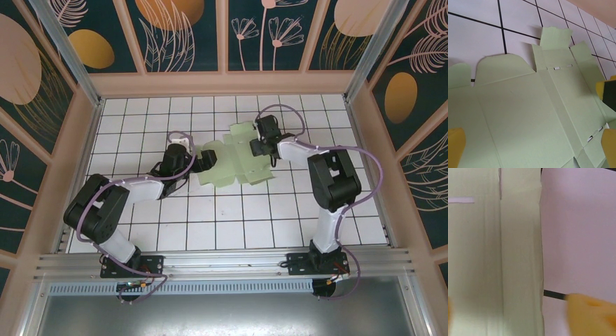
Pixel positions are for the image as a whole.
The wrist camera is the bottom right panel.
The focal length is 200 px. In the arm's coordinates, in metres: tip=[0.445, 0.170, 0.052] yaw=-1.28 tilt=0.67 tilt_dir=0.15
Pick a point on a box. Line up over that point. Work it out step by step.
Box: pixel (519, 249)
Where the gripper would land: (500, 296)
Offset right in the image ≈ 0.012 m
Offset up in the image ≈ 0.030 m
Image right, in the arm's axes = (cos(yaw), sin(yaw)) = (cos(-1.28), sin(-1.28)) = (0.287, -0.958)
Image up, in the arm's axes = (-sin(yaw), cos(yaw)) = (0.958, 0.287)
Move = offset right × image right + offset up × image up = 0.012 × (0.287, -0.958) + 0.030 × (0.958, 0.287) = (0.032, -0.003) m
New position = tip + move = (0.445, 0.170) + (0.032, -0.003) = (0.477, 0.167) m
Length of the move = √(0.032² + (-0.003)²) = 0.032 m
Lined up to begin with (within 0.02 m)? 0.032 ≥ 0.02, so no
